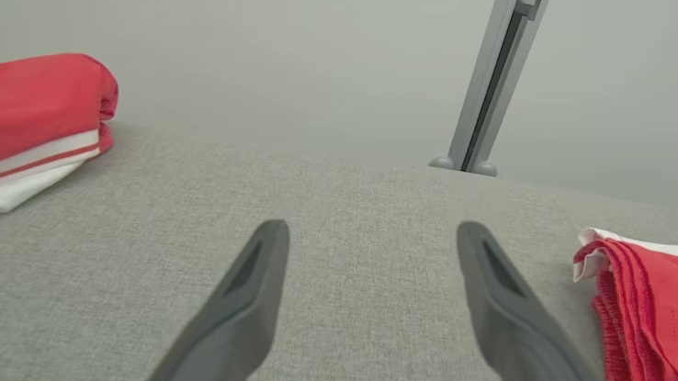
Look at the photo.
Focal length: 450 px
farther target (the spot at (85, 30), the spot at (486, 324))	the spot at (85, 30)
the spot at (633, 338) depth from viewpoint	200 millimeters
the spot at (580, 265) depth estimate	255 millimeters
